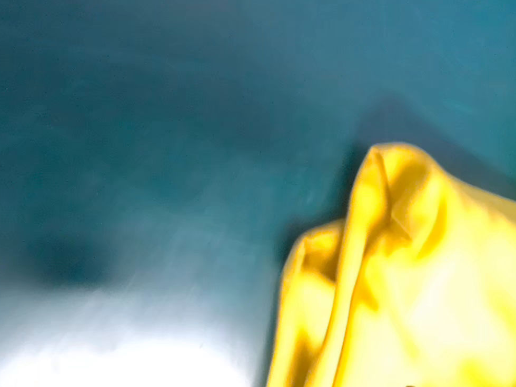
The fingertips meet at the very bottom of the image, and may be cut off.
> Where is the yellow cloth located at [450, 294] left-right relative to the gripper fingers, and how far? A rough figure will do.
Right by 8 cm.
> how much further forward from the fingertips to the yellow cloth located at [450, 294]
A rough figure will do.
6 cm.
